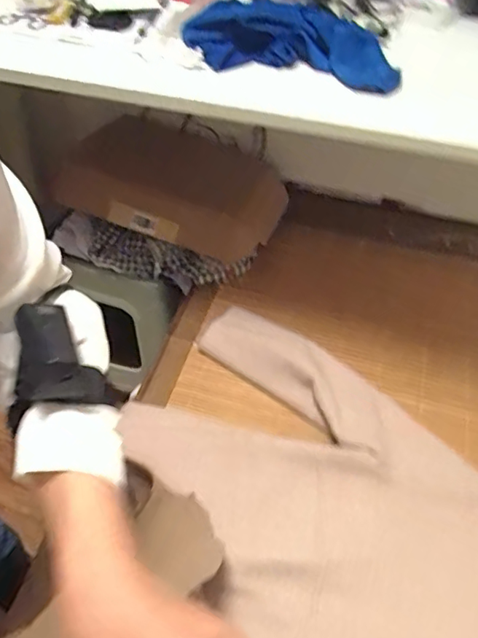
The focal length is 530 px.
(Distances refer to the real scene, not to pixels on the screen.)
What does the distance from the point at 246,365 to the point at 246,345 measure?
33 mm

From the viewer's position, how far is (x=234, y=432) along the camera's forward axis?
75.6cm

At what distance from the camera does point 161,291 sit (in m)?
1.008

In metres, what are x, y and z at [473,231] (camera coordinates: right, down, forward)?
(0.479, -0.179, 1.081)

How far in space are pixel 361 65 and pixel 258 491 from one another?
546 millimetres

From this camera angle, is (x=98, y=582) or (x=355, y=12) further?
(x=355, y=12)

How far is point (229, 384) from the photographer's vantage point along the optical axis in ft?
2.762

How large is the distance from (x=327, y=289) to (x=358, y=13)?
1.503 feet

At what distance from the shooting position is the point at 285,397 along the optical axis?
81.7 centimetres

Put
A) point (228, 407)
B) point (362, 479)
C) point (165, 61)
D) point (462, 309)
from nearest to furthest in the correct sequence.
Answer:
point (165, 61) < point (362, 479) < point (228, 407) < point (462, 309)

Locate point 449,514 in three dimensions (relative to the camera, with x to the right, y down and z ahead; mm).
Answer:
(276, 255, 691)

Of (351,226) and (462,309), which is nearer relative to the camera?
(462,309)

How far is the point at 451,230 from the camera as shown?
1098 millimetres

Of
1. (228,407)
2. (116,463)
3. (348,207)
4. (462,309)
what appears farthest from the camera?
(348,207)

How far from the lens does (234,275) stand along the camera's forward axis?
992mm

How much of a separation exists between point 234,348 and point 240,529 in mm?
280

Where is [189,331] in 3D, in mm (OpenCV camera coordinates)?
(-84, 21, 898)

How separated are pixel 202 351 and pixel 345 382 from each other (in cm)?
23.9

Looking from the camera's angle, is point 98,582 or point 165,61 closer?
point 98,582

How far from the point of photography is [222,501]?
27.93 inches

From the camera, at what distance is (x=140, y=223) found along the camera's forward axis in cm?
95.1

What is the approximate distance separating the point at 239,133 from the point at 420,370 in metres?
0.569

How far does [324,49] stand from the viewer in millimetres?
612
